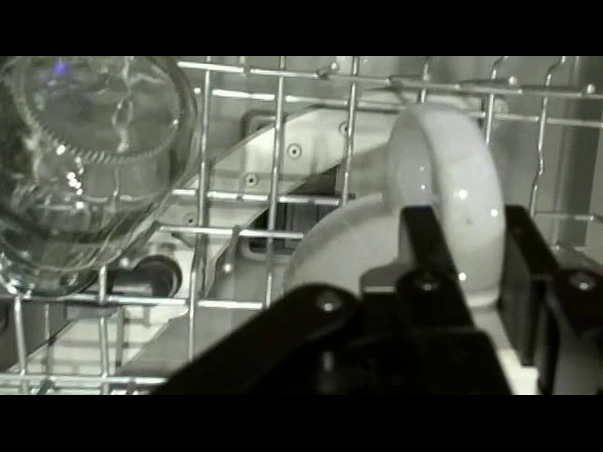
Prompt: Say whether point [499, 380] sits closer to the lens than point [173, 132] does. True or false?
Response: True.

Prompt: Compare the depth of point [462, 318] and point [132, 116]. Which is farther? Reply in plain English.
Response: Point [132, 116] sits farther back.

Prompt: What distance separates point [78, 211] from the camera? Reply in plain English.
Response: 267 mm, roughly.

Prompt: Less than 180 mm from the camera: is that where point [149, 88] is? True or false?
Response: False.

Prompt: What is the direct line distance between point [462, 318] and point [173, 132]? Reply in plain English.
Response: That's roughly 181 mm.

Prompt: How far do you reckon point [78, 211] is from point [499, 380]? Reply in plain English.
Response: It comes to 206 mm.

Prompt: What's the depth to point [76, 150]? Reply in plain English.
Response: 255 mm from the camera.

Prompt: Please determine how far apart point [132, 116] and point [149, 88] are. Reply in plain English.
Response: 13 mm

